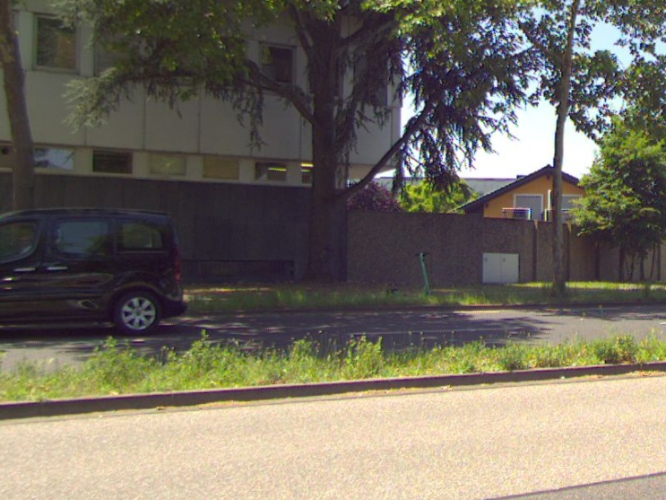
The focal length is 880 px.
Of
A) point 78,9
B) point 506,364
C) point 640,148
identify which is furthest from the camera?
point 640,148

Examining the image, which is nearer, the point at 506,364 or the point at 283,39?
the point at 506,364

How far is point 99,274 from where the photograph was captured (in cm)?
1345

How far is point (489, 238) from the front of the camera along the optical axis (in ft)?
106

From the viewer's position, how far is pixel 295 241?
28.9 meters

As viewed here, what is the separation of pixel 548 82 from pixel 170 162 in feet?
40.1

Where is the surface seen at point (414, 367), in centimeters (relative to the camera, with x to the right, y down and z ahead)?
(84, 114, 901)

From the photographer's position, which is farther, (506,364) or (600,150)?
(600,150)

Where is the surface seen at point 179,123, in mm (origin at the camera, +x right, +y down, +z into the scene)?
(-4303, -3549, 27301)

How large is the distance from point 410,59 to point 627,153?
13.1 metres

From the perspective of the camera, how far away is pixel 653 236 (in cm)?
3283

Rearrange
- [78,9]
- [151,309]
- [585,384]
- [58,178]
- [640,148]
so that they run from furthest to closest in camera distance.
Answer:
[640,148]
[58,178]
[78,9]
[151,309]
[585,384]

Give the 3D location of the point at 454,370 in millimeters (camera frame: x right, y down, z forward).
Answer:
(1230, 1179, 8957)

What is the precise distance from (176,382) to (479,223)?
24.8 metres

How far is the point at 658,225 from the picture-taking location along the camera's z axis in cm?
3478

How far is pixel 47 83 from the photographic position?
2630 centimetres

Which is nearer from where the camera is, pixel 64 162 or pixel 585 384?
pixel 585 384

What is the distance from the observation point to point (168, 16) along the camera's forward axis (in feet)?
54.8

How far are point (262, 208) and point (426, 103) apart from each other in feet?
21.4

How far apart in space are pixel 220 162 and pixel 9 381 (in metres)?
20.4

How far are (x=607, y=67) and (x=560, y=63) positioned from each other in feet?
6.99

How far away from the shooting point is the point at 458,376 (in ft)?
29.6

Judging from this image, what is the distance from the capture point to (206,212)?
28.1 meters
